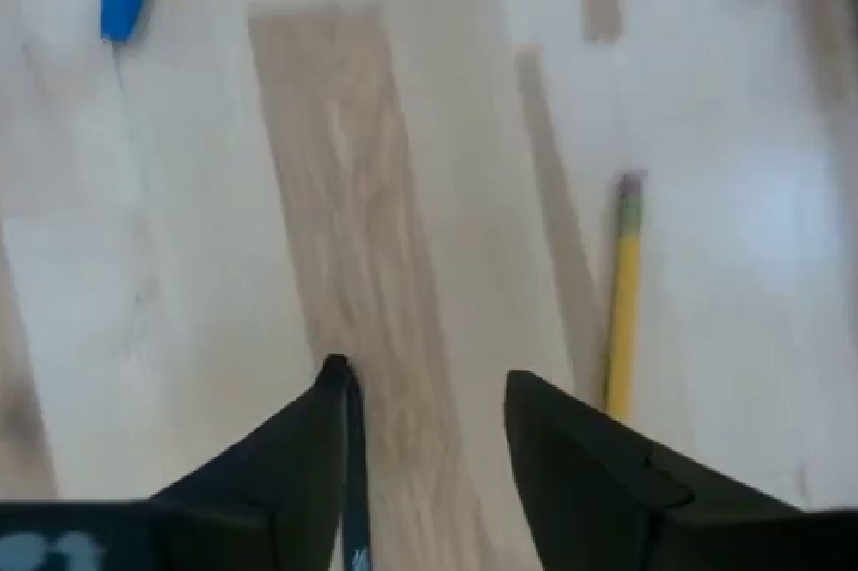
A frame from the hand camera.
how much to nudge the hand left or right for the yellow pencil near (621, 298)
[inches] Right: 3.0 in
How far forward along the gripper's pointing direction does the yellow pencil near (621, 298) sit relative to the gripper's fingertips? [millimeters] About 94 mm
